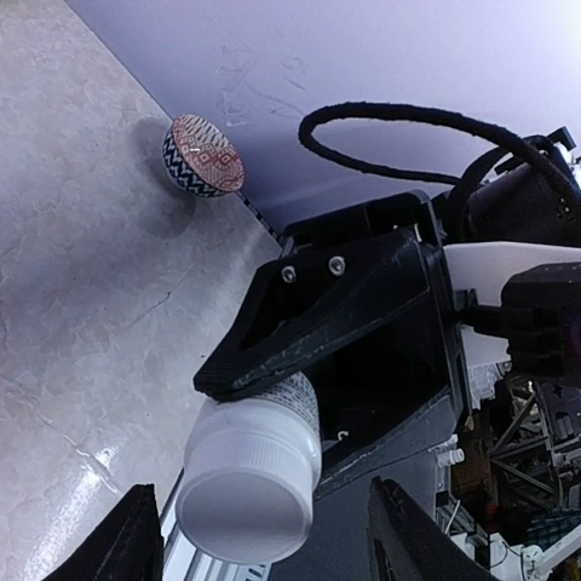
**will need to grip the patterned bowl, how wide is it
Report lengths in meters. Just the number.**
0.104

